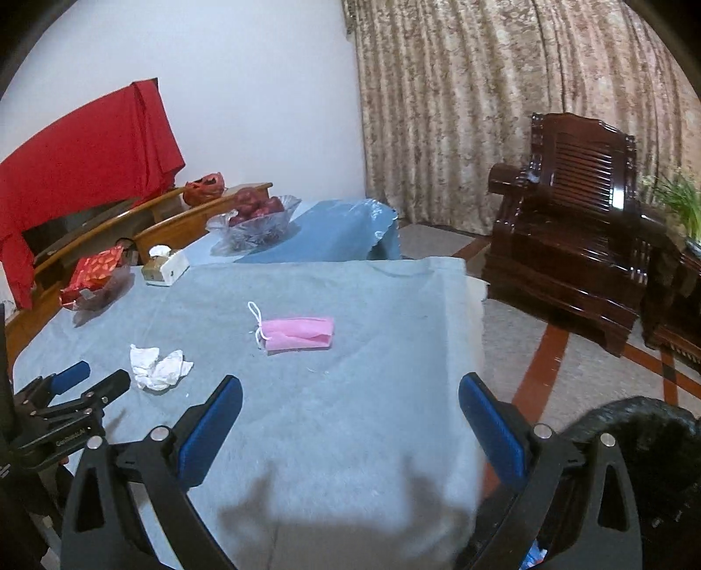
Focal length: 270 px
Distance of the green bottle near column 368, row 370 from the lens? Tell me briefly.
I don't see a green bottle.
Give the depth of the point at column 425, row 441 relative to the camera. Answer in a sentence.
The point at column 425, row 441 lies at roughly 18 cm from the camera.
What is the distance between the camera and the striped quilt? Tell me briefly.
I can't see the striped quilt here.
What distance is the point at column 387, row 148 from the camera at? Answer in a sentence.
The image puts the point at column 387, row 148 at a depth of 212 cm.
At which pixel can you see the mask, and how far away, in centimetres?
column 298, row 334, 30 cm
distance camera the dark wooden armchair
Answer in a sentence.
The distance between the lens and the dark wooden armchair is 100 cm.
Point to a tissue, then give the depth in centimetres.
column 159, row 366, 26 cm
